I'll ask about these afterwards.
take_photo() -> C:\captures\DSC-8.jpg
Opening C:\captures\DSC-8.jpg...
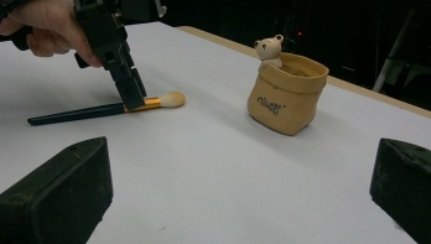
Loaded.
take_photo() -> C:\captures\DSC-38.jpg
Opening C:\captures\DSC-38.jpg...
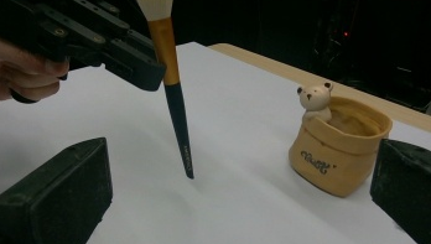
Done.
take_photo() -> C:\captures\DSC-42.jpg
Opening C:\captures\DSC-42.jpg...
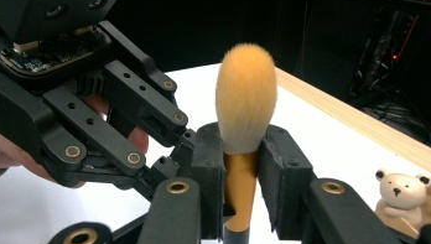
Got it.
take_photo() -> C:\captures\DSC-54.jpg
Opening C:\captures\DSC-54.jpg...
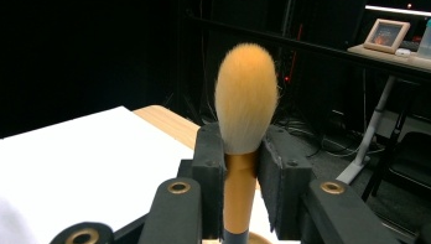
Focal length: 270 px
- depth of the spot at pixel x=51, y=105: 1203mm
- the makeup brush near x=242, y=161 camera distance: 94mm
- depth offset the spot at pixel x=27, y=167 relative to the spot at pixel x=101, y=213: 71mm
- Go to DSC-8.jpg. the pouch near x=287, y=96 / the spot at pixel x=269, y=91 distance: 23mm
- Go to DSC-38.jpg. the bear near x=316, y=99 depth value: 244mm
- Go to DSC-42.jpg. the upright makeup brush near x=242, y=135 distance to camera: 83mm
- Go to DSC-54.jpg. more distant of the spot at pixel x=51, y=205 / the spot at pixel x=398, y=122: The spot at pixel x=398, y=122
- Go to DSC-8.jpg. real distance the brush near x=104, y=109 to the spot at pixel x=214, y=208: 189mm
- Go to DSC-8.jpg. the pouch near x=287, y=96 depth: 298mm
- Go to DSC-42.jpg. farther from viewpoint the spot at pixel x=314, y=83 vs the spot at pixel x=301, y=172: The spot at pixel x=314, y=83
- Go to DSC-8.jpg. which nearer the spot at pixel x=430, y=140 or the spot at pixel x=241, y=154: The spot at pixel x=241, y=154
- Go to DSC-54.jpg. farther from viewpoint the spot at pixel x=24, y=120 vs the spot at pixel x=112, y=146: The spot at pixel x=24, y=120
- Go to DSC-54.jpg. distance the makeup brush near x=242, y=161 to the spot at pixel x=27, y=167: 464mm
